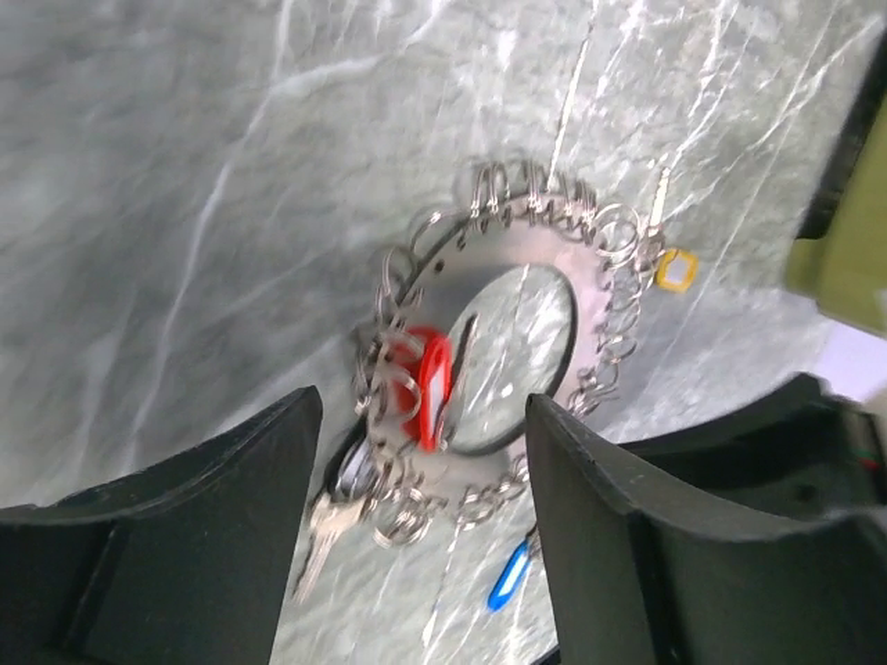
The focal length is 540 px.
Operator: If crop_x is updated from the yellow-tagged key at pixel (675, 273)'s center x to the blue-tagged key at pixel (524, 553)'s center x, does the crop move toward the left or right?
Robot: left
Operator: Scanning the camera image from right to left, does the blue-tagged key at pixel (524, 553) show up earlier than the gripper?
Robot: yes
Operator: To focus on the thin silvery key at pixel (330, 518) instead of the blue-tagged key at pixel (524, 553), should a photographer set the lens farther or nearer?
Robot: nearer
Operator: If the thin silvery key at pixel (330, 518) were packed so it is in the same image column as the yellow-tagged key at pixel (675, 273), would that mean pushing it right?
Robot: yes
